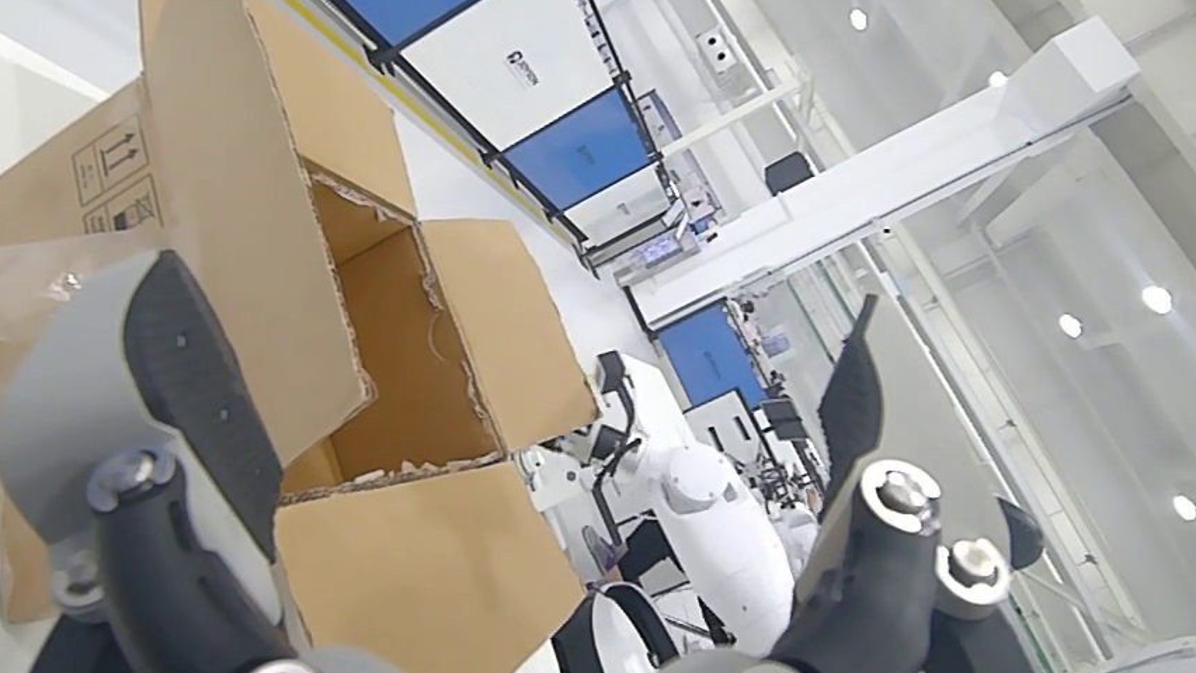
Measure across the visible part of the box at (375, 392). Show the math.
Real size ≈ 44.3 cm
Endpoints: (108, 98), (572, 608)
Size in pixels = √((572 − 108)² + (608 − 98)²) = 689 px
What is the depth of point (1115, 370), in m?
5.809
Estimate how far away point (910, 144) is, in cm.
557.0
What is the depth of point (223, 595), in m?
0.074
